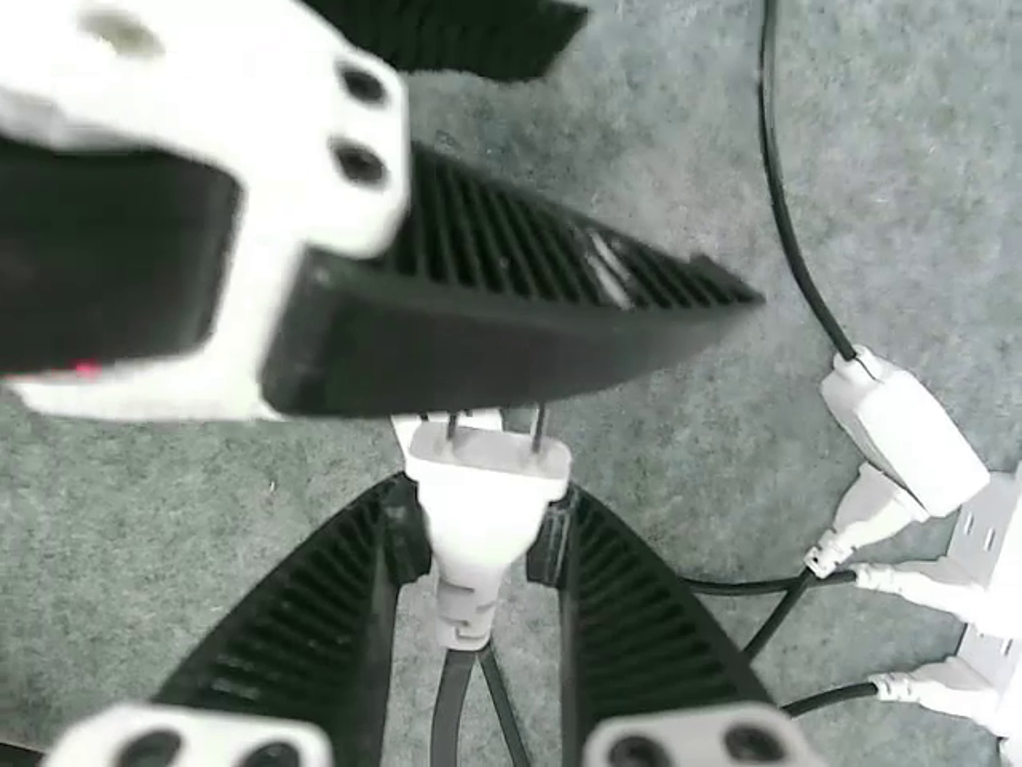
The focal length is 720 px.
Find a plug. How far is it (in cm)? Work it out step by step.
Pixel: (896, 422)
Edge pixels: (835, 357), (968, 500)
Size in pixels = sqrt((968 - 835)**2 + (500 - 357)**2) = 195 px
Actual size ~ 5.9 cm
Depth = focal length * actual size / size in pixels = 720 * 5.9 / 195 = 21.8 cm
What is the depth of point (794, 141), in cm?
21.1
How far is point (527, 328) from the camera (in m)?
0.07
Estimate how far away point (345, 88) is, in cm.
6.8
